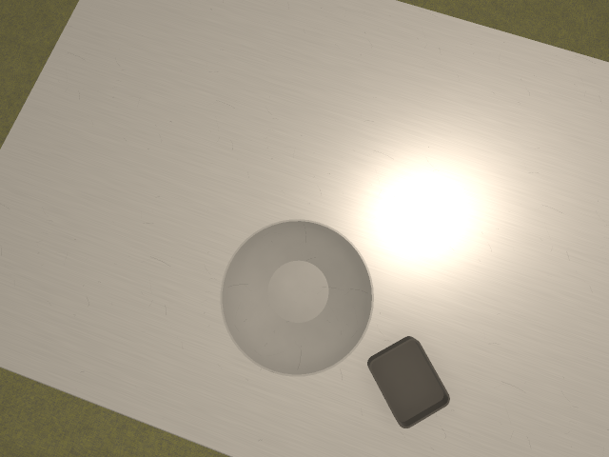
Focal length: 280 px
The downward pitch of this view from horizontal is 81°.
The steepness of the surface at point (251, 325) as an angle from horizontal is 50°.
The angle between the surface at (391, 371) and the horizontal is 0°.
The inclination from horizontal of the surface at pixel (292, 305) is 0°.
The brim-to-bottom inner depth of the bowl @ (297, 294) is 0.042 meters.
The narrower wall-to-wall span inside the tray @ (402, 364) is 0.049 meters.
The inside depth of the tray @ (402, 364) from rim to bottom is 0.008 meters.
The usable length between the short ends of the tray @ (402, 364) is 0.061 meters.
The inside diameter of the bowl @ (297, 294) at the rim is 0.122 meters.
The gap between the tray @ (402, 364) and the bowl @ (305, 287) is 0.043 meters.
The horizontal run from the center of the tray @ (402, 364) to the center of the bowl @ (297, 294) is 0.129 meters.
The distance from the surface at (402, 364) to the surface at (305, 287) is 0.115 meters.
